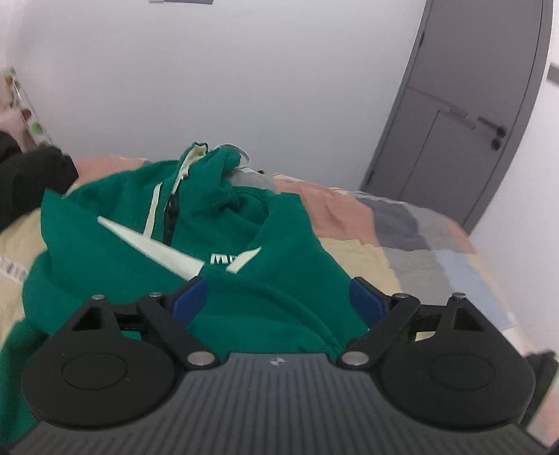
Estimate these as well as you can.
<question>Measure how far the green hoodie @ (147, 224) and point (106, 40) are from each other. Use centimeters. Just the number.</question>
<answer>136.2</answer>
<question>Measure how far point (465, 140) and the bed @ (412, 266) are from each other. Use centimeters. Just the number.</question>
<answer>96.3</answer>
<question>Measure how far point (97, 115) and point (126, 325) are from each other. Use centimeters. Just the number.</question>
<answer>167.1</answer>
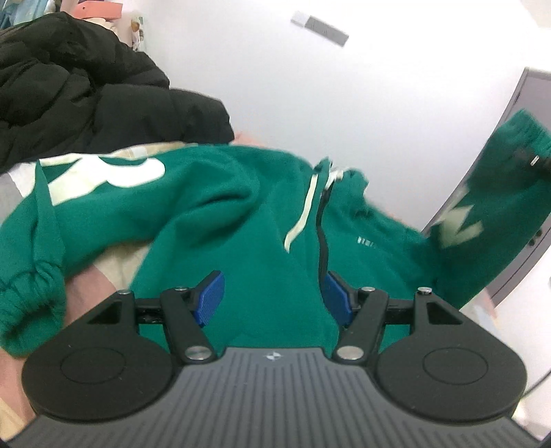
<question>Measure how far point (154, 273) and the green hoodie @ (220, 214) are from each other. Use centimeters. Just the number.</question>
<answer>13.2</answer>
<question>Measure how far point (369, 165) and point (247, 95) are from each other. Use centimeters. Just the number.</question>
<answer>94.5</answer>
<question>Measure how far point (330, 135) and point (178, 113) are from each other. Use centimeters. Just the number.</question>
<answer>131.3</answer>
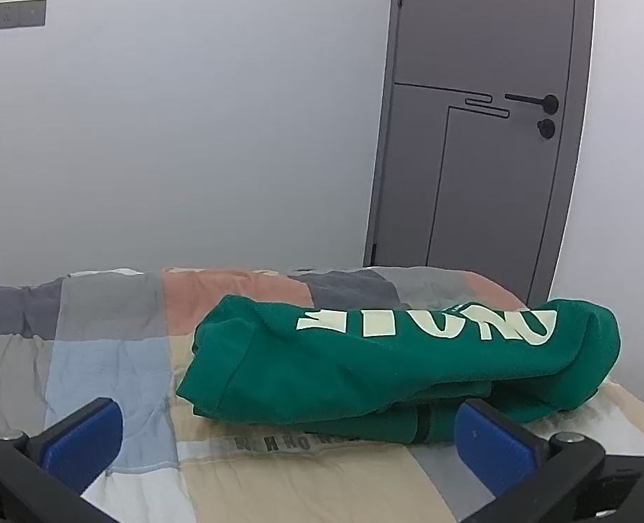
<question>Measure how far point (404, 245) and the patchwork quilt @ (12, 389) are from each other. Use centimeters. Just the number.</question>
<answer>159.6</answer>
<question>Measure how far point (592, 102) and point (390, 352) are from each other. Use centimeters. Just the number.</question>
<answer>108.5</answer>
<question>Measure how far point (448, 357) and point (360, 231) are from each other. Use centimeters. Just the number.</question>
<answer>175.0</answer>
